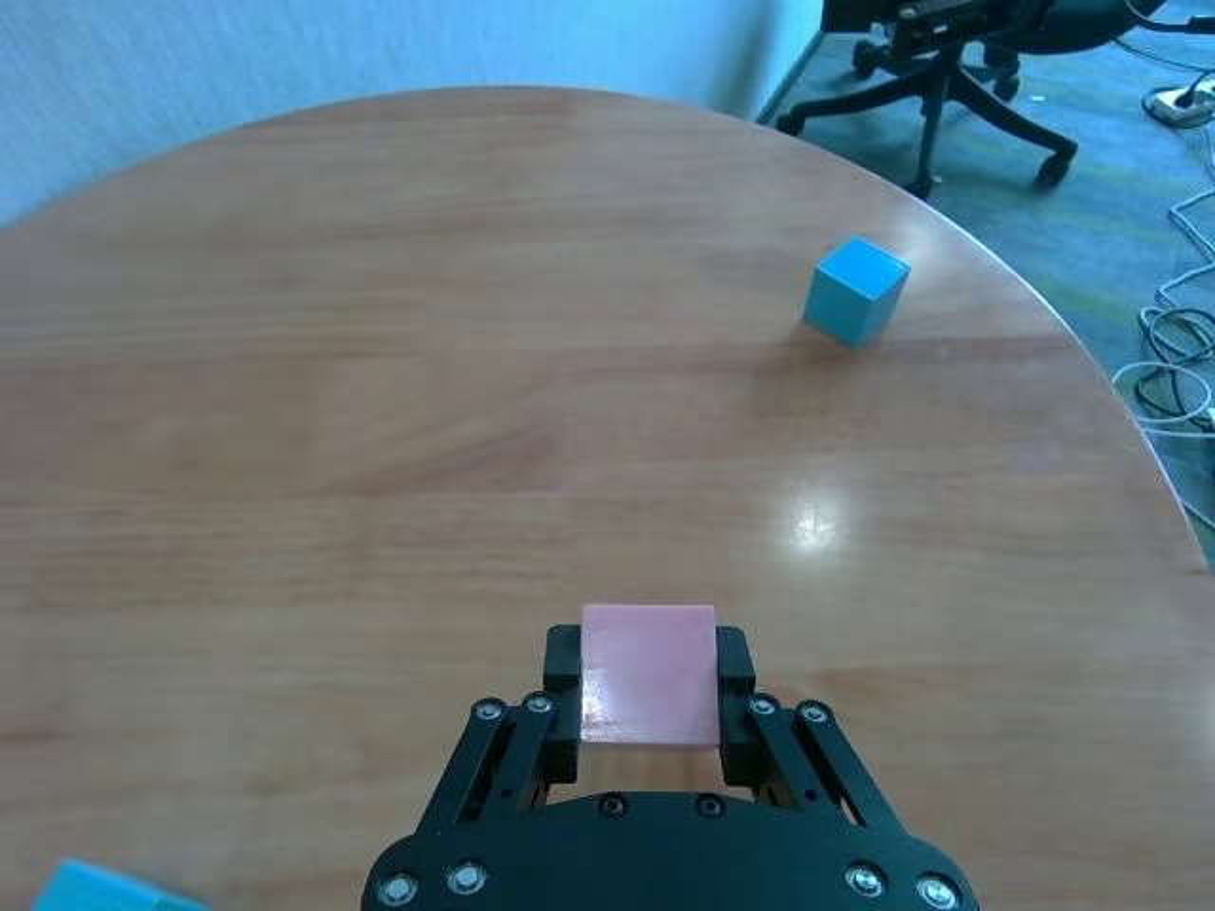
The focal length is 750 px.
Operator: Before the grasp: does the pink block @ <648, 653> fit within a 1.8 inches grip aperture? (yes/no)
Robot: yes
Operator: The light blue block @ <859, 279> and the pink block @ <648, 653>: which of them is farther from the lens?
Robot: That would be the light blue block.
